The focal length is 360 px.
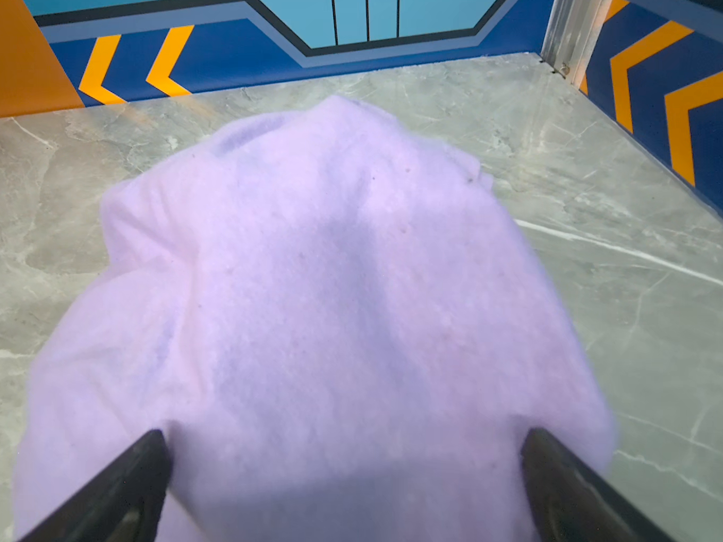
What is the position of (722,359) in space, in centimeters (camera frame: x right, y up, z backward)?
(16.5, -3.7, -17.5)

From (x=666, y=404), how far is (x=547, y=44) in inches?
16.53

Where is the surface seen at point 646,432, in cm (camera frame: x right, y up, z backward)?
(11.7, -6.1, -15.7)

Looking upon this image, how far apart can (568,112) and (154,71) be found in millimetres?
450

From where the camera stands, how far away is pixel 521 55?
0.391m

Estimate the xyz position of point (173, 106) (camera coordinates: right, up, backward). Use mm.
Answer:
(-204, 167, -366)

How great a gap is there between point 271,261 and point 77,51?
1.510 ft

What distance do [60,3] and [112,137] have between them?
15.9 cm

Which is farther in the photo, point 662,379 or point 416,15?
point 416,15

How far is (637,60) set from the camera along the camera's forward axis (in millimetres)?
349

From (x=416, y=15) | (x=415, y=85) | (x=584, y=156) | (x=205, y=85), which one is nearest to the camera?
(x=584, y=156)

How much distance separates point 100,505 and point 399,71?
0.412 m

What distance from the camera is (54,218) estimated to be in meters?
0.263

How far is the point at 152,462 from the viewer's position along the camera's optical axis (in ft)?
0.286

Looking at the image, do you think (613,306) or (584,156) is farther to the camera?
(584,156)

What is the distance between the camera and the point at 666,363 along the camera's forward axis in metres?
0.175

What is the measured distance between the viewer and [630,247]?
0.715ft

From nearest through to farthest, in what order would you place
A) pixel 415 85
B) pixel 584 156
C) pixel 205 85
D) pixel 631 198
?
pixel 631 198
pixel 584 156
pixel 415 85
pixel 205 85

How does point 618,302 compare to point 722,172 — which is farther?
point 722,172

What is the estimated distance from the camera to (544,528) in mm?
91

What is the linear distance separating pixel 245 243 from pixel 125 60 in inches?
16.78

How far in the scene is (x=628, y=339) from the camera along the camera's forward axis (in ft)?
0.600

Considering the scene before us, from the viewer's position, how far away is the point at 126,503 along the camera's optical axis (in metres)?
0.078
